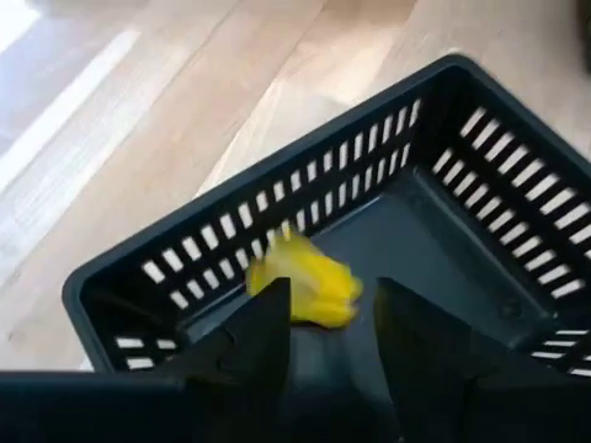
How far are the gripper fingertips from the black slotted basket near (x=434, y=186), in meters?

0.096

